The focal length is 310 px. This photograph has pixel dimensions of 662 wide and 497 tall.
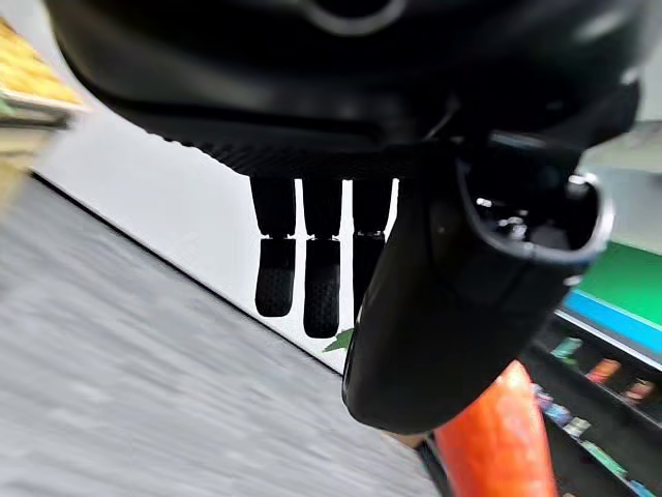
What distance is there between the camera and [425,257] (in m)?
0.057

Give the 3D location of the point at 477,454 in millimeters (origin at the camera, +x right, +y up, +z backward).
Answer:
(50, -73, -120)

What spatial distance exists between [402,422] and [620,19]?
8.8 cm

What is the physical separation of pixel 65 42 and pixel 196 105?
0.019 meters

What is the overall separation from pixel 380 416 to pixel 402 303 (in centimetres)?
4.1

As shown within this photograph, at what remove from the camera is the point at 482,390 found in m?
0.072

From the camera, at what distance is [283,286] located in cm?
15.1

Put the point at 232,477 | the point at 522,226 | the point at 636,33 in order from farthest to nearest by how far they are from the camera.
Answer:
the point at 232,477 → the point at 522,226 → the point at 636,33

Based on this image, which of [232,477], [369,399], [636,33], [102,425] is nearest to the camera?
[636,33]

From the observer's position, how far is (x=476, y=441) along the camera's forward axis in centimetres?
12.2

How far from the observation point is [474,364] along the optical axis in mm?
67

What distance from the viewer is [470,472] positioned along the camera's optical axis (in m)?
0.120

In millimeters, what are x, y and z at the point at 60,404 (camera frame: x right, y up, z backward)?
(-822, -407, -899)

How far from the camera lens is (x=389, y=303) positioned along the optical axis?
67mm

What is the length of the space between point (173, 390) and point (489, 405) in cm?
141.7

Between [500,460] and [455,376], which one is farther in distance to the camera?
[500,460]

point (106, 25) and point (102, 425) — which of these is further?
point (102, 425)

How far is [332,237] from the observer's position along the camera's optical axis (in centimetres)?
14.9

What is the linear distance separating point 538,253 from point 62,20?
76mm

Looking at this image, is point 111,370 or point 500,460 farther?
point 111,370

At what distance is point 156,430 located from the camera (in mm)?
1058

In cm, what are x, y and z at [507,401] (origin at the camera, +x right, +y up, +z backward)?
(6.3, -5.5, -12.5)

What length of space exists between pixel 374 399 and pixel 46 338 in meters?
1.389
